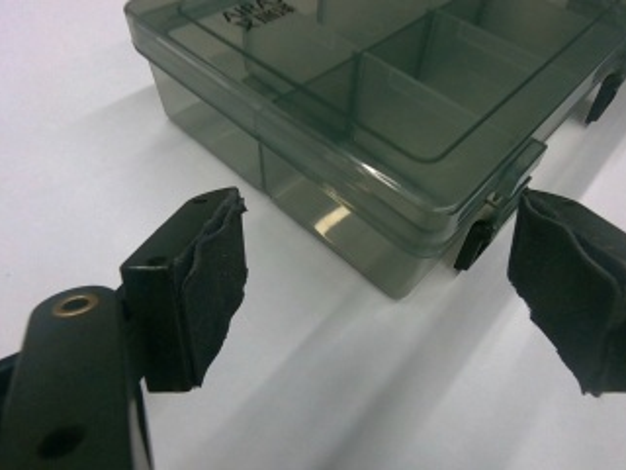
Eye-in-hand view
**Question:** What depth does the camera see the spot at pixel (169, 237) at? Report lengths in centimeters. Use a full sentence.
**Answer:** In this image, the depth of the spot at pixel (169, 237) is roughly 8.3 centimeters.

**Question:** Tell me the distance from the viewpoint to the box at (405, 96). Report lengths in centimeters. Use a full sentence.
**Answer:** The distance between the lens and the box at (405, 96) is 14.0 centimeters.

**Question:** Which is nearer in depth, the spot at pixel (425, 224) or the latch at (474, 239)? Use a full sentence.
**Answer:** Between the spot at pixel (425, 224) and the latch at (474, 239), the lens is nearest to the spot at pixel (425, 224).

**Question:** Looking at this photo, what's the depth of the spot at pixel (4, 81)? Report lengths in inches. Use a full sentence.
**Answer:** From the viewpoint of this photo, the spot at pixel (4, 81) is 7.9 inches away.

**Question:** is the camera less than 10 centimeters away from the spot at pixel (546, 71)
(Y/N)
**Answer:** N.

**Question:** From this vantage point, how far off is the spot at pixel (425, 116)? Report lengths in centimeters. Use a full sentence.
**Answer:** Relative to the camera, the spot at pixel (425, 116) sits at a depth of 13.0 centimeters.

